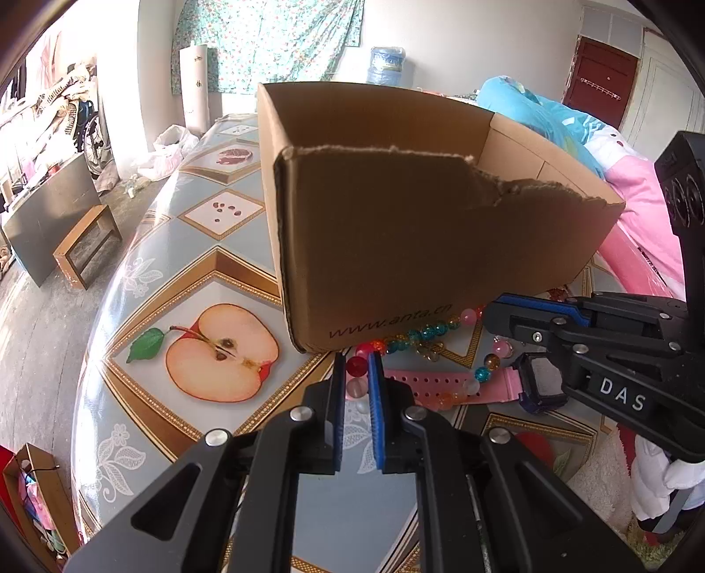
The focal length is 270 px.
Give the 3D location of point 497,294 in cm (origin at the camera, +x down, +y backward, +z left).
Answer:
(-0.2, -16.8, -9.9)

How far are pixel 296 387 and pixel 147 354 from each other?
9.7 cm

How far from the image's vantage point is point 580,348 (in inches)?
3.91

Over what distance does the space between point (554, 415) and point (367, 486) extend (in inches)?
5.33

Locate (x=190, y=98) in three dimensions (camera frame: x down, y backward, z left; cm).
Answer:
(-132.8, -119.1, 108.8)

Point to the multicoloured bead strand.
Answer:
(419,335)

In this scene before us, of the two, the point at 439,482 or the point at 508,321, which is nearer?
the point at 439,482

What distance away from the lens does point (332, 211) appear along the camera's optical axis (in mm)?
77

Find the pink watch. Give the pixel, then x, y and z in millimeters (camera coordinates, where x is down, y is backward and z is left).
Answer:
(445, 384), at (50, -144, -53)

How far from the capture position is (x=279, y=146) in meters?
0.063

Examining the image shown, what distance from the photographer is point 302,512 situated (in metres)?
0.095

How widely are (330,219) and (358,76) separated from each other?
7.100ft

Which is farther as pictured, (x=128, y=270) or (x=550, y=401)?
(x=128, y=270)

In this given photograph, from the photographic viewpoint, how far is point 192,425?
11.1 cm

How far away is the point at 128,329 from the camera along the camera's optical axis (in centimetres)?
13.4

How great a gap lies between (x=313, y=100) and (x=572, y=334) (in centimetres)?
28.0

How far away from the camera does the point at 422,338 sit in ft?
0.539

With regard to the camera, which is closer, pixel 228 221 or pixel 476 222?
pixel 476 222

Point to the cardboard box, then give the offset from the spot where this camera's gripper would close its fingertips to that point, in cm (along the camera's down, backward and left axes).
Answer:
(423, 247), offset (-5.4, 2.7, -2.8)

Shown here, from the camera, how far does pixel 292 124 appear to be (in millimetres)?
225
